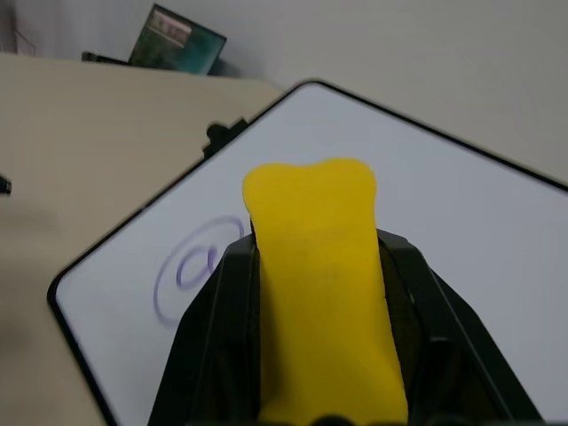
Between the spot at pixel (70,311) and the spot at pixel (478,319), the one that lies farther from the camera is the spot at pixel (70,311).
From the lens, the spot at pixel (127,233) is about 7.6 inches away.
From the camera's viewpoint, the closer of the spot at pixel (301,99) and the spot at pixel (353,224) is the spot at pixel (353,224).
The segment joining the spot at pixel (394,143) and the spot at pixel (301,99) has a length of 2.8 inches.
